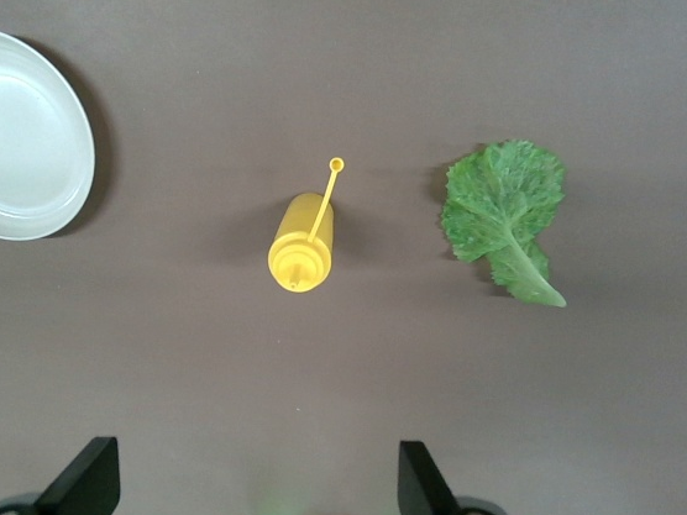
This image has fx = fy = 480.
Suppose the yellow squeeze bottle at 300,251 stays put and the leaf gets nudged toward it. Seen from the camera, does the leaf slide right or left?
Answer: left
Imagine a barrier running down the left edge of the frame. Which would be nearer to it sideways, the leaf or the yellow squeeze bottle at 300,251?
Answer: the yellow squeeze bottle
